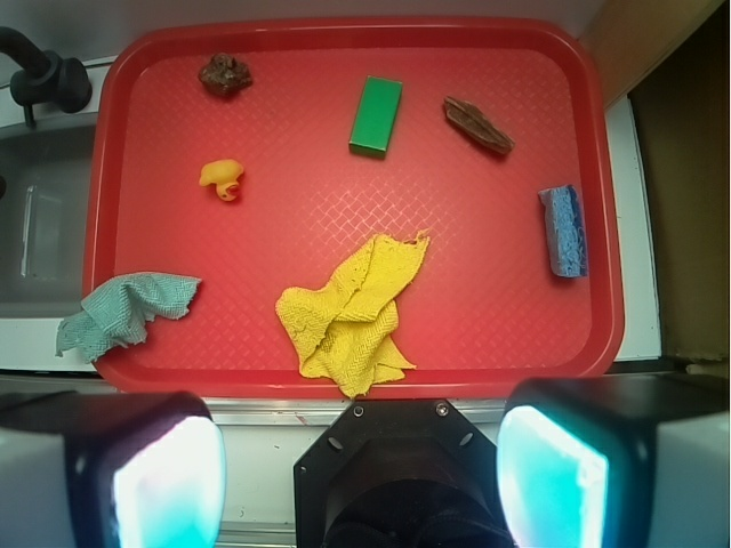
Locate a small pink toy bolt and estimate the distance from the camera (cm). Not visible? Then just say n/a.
n/a

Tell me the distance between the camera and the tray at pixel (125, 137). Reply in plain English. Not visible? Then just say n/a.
31.4 centimetres or so.

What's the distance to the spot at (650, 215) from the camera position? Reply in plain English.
30.0 centimetres from the camera.

